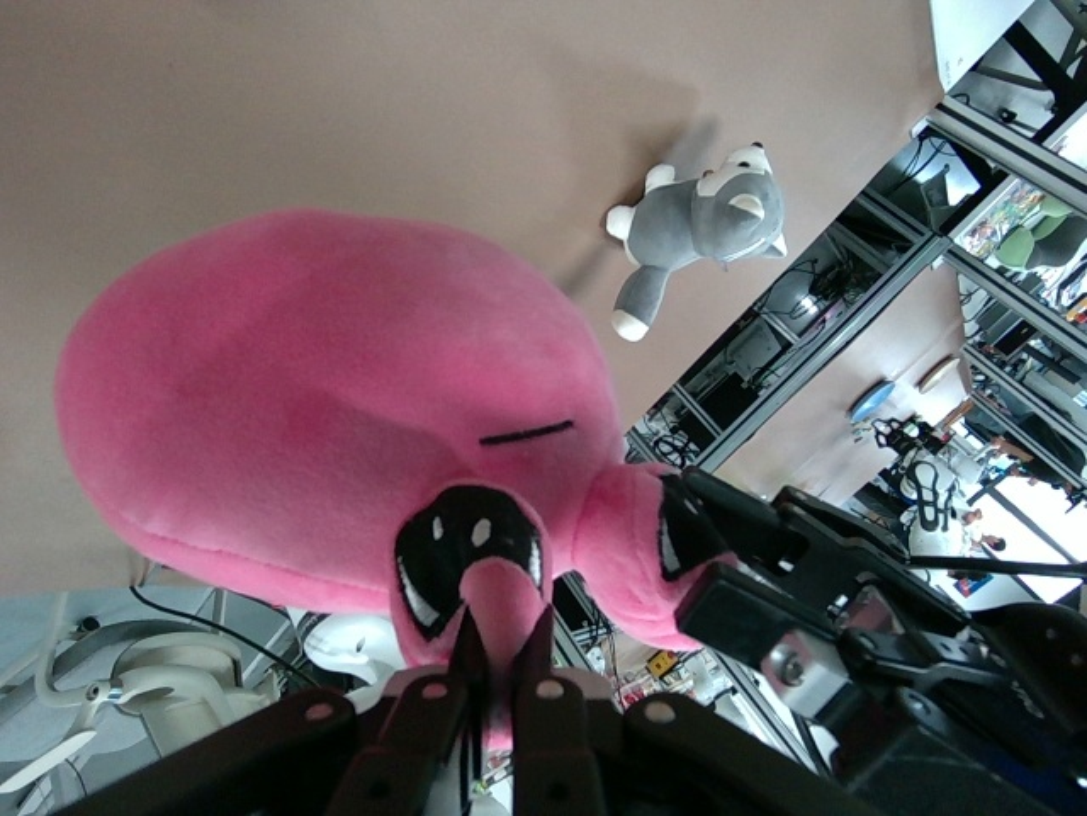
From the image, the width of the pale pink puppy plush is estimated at seven inches.
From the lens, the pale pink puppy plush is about seven inches away.
